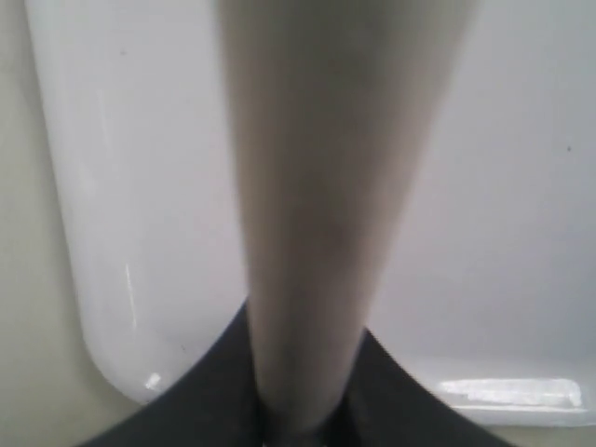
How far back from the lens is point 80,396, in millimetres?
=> It's 173 mm away.
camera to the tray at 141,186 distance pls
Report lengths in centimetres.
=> Roughly 14.4 cm from the viewpoint.
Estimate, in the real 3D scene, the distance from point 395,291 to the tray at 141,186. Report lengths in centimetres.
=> Close to 8.9 cm.
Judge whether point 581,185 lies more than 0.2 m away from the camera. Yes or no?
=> No.
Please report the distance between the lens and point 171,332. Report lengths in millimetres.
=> 161 mm, roughly.
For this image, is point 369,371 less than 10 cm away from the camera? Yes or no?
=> Yes.
